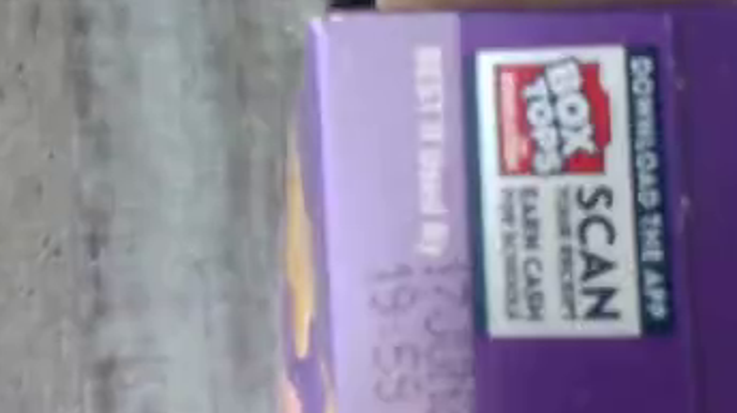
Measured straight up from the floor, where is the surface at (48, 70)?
It's 0.0 cm up.
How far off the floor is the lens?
The camera is at 41.0 cm.
